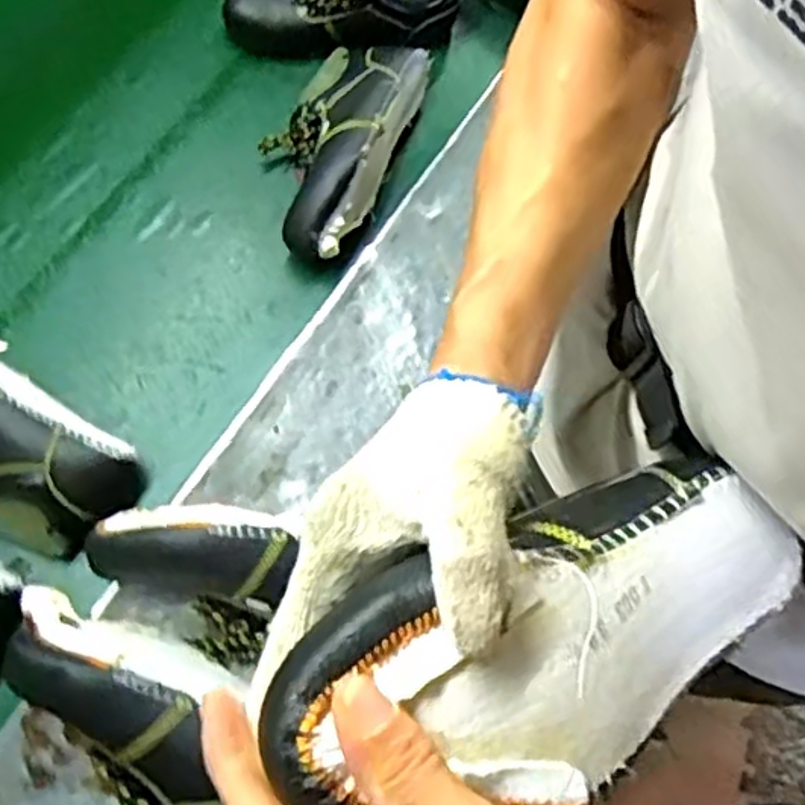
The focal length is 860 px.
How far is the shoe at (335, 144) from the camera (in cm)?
89.8
